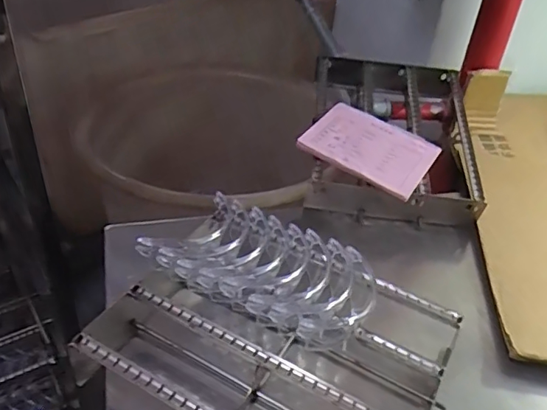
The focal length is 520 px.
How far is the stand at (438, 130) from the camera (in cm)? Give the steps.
Endpoints: (303, 203), (486, 203)
Actual size: about 28.7 cm
Size in pixels = 486 - 303 = 183 px
Distance from the camera = focal length * actual size / size in pixels = 520 * 28.7 / 183 = 81.6 cm
